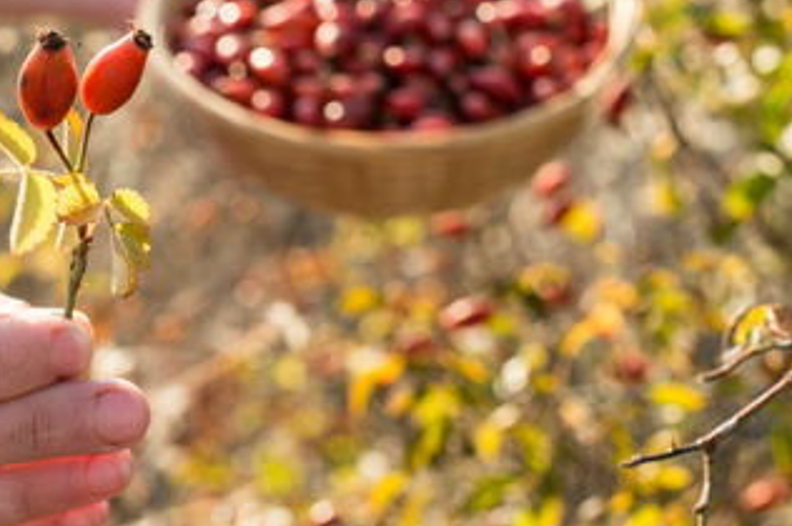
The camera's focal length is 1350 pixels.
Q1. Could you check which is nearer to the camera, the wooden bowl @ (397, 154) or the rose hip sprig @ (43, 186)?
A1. The rose hip sprig is closer to the camera.

